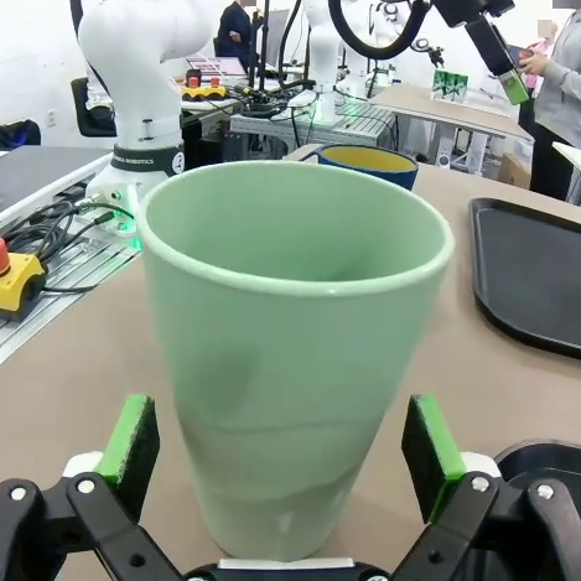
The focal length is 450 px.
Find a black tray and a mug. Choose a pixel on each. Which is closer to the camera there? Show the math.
Black tray: at (561, 286), depth ≈ 42.0 cm
Mug: at (275, 338), depth ≈ 9.2 cm
Compare the depths: 9.2 < 42.0
Closer: mug
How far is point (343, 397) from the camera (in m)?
0.107
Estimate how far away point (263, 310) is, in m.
0.088
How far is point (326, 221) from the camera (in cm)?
15.9
